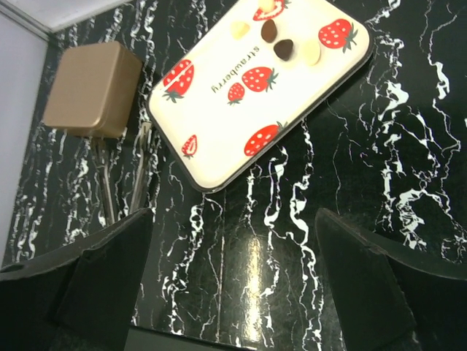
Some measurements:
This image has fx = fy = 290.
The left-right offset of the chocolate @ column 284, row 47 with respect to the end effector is 8 centimeters right.
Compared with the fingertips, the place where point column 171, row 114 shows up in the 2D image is higher.
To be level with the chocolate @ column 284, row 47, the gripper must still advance 37 centimeters.
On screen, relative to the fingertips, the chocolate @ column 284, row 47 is higher.
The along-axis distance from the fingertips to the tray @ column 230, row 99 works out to 34 centimeters.
